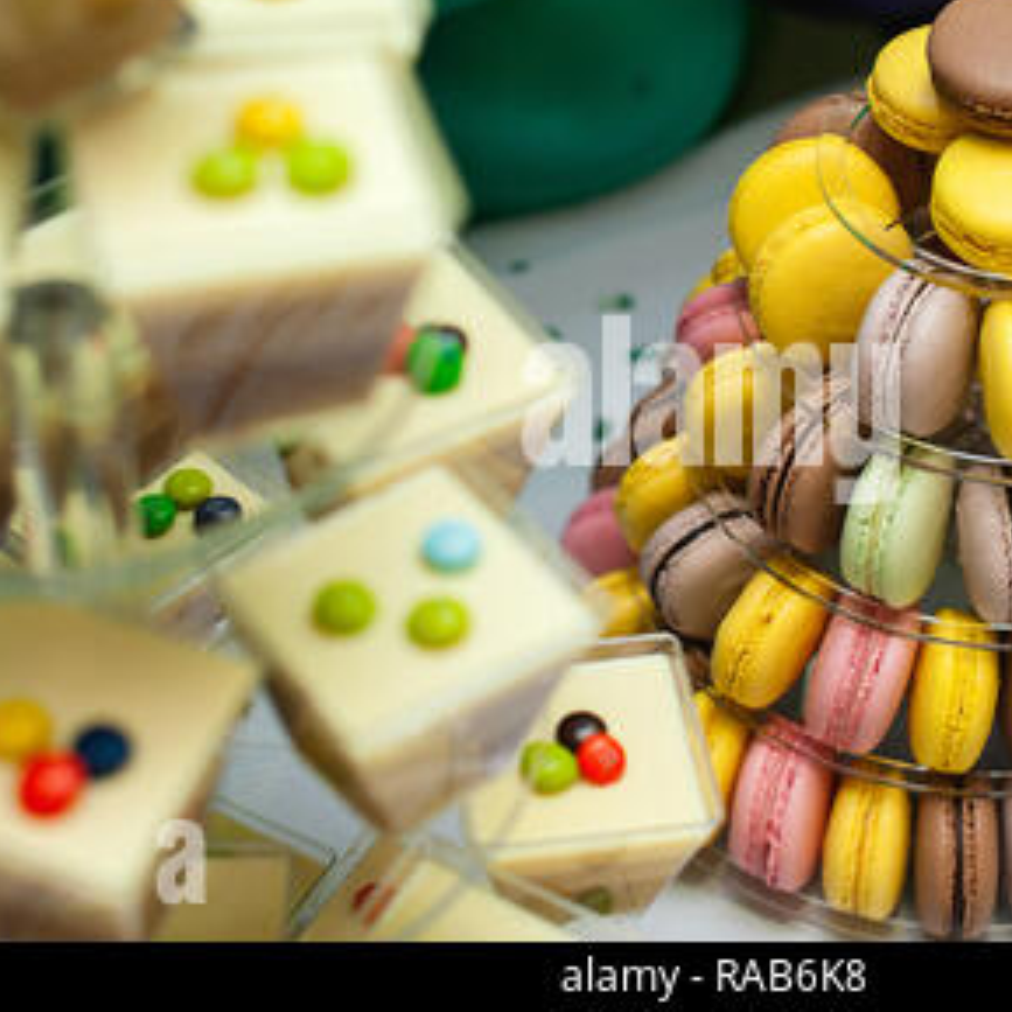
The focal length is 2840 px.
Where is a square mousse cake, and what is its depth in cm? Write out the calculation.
Pixel: (264, 225)
Opposite edges: (197, 428), (320, 57)
Apparent size = √((320 - 197)² + (428 - 57)²) = 391 px
Actual size ≈ 6.7 cm
Distance = focal length · actual size / apparent size = 2840 · 6.7 / 391 = 48.7 cm
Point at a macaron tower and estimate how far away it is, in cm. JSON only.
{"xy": [992, 477], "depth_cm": 68.5}
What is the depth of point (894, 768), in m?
0.745
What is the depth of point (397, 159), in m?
0.494
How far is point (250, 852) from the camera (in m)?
0.584
